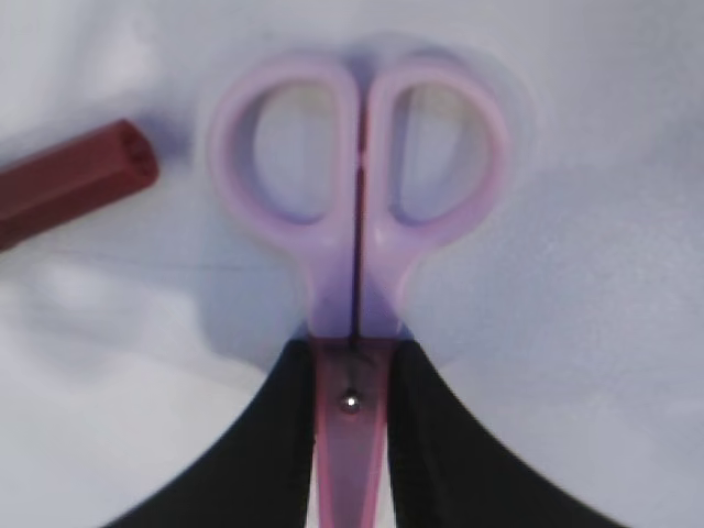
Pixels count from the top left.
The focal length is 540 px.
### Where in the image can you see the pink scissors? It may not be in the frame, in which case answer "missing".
(x=354, y=259)

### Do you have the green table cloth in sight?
No

